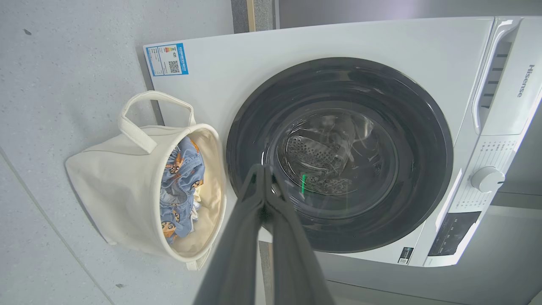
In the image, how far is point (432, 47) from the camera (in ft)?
1.124

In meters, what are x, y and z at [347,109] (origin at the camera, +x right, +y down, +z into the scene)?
(0.165, -0.079, 0.436)

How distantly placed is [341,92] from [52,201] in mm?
552

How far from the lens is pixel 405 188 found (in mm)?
461

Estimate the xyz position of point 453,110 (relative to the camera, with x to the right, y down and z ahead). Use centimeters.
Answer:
(35.6, -7.2, 38.6)

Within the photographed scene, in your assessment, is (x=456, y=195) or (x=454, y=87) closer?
(x=454, y=87)

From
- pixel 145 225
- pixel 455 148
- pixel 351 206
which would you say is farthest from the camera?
pixel 351 206

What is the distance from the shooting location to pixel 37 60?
1.017 feet

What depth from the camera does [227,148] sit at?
1.599 feet

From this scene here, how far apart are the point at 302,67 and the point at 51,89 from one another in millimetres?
431

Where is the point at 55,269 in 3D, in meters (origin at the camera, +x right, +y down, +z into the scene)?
(-0.373, 0.213, 0.341)

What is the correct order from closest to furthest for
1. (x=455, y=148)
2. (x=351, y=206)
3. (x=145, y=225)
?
(x=145, y=225), (x=455, y=148), (x=351, y=206)

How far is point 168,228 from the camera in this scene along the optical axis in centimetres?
40.0

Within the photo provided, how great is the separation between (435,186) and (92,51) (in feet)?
2.434

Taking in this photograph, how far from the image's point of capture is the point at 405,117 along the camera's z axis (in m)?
0.390

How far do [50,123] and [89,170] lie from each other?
10.6cm

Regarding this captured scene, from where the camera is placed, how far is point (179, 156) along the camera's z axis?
40.6cm

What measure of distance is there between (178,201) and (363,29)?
46.4 cm

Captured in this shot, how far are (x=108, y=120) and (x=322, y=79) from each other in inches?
17.41

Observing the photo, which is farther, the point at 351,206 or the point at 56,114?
the point at 351,206

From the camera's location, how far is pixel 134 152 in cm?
33.9

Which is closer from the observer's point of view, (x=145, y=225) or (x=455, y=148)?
(x=145, y=225)

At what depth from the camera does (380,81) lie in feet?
1.195
